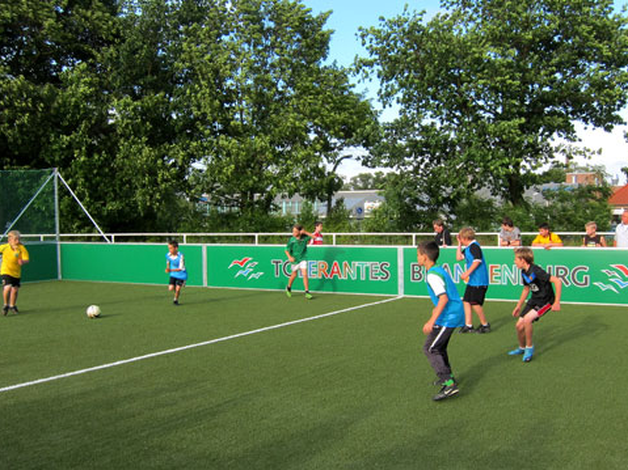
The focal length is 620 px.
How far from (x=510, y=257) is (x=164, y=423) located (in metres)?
9.47

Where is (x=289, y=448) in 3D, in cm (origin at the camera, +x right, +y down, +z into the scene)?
(-19, 164, 476)

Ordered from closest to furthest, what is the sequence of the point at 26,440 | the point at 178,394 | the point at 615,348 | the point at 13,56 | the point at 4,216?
the point at 26,440, the point at 178,394, the point at 615,348, the point at 4,216, the point at 13,56

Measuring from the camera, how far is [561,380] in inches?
257

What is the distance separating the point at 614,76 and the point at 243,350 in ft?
67.0

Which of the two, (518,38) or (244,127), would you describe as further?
(244,127)

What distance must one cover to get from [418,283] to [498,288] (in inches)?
71.2

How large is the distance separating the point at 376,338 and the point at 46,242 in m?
14.8

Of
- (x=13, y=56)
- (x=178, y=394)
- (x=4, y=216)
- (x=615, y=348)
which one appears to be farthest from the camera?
(x=13, y=56)

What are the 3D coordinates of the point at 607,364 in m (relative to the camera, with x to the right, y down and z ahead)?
(3.50, 1.55, 7.17)

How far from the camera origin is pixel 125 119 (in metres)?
28.5

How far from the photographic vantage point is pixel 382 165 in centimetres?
2737

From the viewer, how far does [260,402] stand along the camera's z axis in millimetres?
6023

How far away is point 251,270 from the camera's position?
16.5 m

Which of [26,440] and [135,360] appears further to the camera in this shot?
[135,360]

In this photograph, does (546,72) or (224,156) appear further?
(224,156)

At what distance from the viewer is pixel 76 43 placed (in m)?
29.6

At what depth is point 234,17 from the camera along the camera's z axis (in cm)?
3044

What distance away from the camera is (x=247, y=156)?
2910cm

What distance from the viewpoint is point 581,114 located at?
24714 millimetres

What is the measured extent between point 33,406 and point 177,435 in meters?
1.86

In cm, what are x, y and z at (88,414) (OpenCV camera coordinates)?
(-207, 166, 582)

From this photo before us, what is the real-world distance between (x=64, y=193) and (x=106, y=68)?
6.56 m
